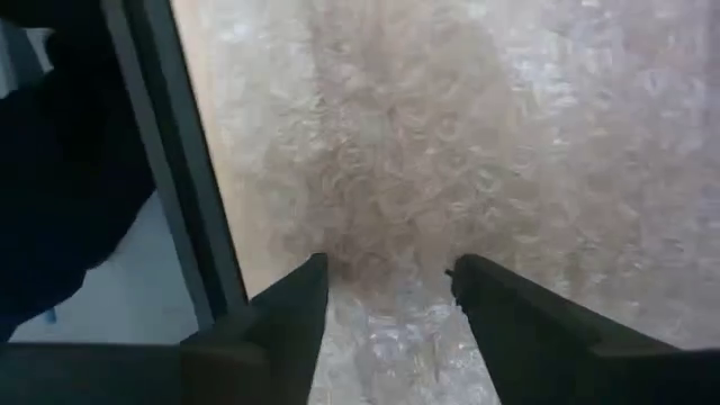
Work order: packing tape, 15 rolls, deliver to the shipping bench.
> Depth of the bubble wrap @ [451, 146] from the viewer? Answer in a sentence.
Seen from the camera, the bubble wrap @ [451, 146] lies at a depth of 9.0 cm.
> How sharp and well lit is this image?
It is somewhat blurry, with dark areas on the left and along the bottom.
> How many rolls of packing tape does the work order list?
15 rolls
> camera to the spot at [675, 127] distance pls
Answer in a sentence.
The camera is separated from the spot at [675, 127] by 8.2 cm.
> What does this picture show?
A close view of clear bubble wrap over a tan or pinkish surface, with two dark gripper fingers at the bottom and a dark frame-like edge on the left.
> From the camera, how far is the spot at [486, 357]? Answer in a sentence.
From where the picture was taken, the spot at [486, 357] is about 8.9 cm away.
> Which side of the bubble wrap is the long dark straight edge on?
The left side
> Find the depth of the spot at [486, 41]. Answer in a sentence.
The distance from the camera to the spot at [486, 41] comes out to 8.2 cm.
